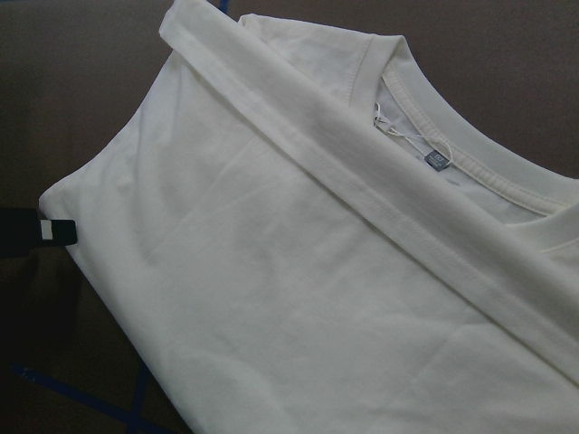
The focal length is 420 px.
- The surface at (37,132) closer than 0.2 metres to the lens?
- No
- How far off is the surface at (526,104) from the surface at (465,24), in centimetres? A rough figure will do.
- 7 centimetres
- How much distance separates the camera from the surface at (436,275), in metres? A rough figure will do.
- 0.28 metres
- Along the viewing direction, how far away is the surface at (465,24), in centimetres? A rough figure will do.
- 30 centimetres
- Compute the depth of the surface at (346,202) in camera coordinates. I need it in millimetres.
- 310 millimetres
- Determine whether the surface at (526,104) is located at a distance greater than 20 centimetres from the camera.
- Yes
